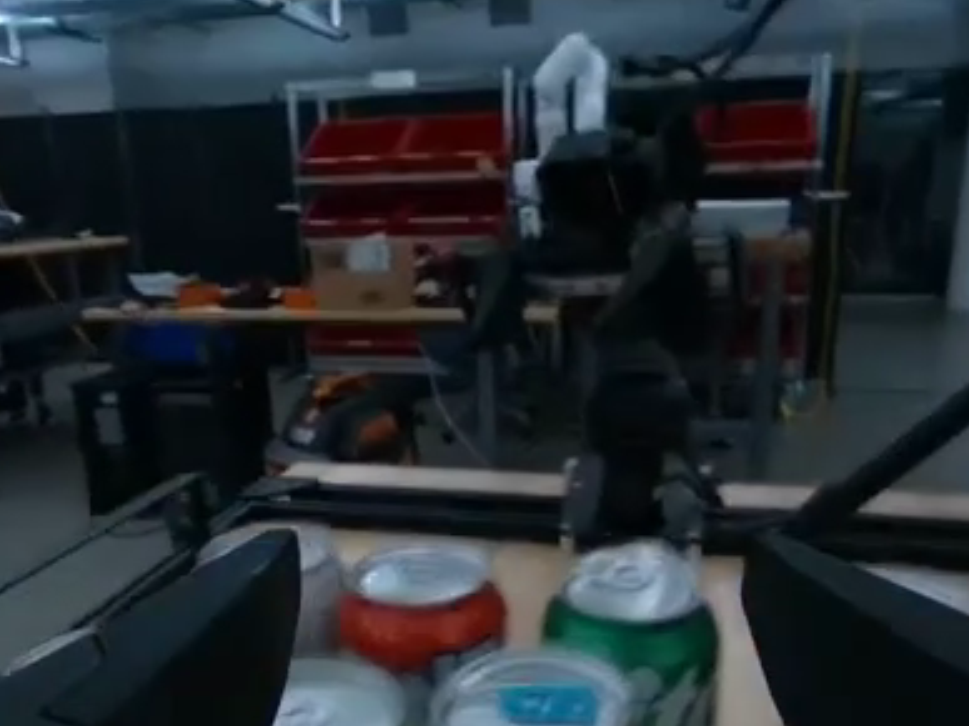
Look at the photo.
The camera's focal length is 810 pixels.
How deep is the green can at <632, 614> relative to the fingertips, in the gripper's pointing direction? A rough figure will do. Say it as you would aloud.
one hundred thirty-eight millimetres

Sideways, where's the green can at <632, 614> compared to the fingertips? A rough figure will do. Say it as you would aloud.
right forty-eight millimetres

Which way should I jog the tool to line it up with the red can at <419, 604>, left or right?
left

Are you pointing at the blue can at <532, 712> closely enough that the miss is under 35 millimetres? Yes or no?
no

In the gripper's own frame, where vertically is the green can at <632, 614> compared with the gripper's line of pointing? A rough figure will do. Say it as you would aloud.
down ninety-five millimetres

